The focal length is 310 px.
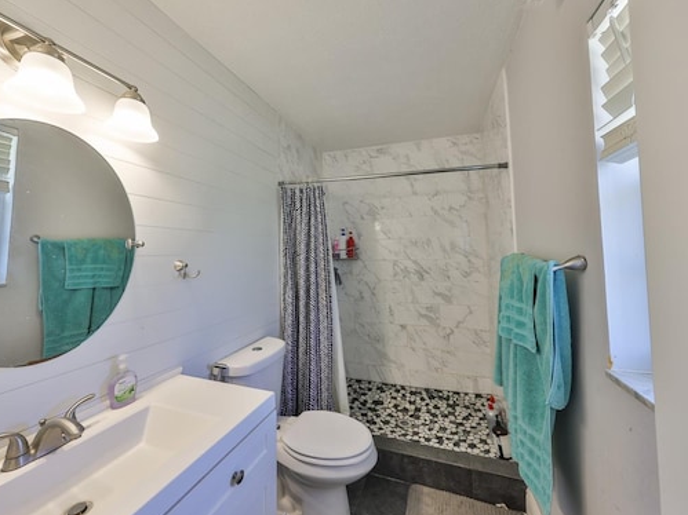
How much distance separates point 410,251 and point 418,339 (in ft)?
2.56

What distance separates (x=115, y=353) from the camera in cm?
97

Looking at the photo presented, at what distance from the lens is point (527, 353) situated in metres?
1.19

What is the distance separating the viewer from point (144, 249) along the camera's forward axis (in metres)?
1.10

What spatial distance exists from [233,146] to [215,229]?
50cm

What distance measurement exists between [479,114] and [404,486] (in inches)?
98.9

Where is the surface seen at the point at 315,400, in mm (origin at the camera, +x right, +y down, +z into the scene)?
(-210, 948, 1995)

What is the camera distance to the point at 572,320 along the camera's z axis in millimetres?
1059

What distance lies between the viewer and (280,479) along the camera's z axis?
61.8 inches

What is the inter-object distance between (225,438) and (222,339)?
73 cm

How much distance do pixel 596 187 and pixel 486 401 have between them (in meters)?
2.16

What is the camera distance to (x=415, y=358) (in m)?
2.78

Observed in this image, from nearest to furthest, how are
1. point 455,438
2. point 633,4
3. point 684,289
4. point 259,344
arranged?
point 684,289
point 633,4
point 259,344
point 455,438

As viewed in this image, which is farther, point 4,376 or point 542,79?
point 542,79

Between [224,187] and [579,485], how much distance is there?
1850 mm

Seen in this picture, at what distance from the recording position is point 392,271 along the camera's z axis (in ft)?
9.31

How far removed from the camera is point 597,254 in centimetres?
89

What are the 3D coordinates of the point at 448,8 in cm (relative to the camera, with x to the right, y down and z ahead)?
(42, -104, 137)

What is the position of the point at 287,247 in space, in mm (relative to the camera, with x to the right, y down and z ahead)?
(-413, -66, 2111)

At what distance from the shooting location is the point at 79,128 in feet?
2.96

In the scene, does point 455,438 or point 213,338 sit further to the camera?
point 455,438

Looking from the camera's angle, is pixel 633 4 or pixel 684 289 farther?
pixel 633 4

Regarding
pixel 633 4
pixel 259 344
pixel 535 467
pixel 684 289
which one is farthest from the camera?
pixel 259 344
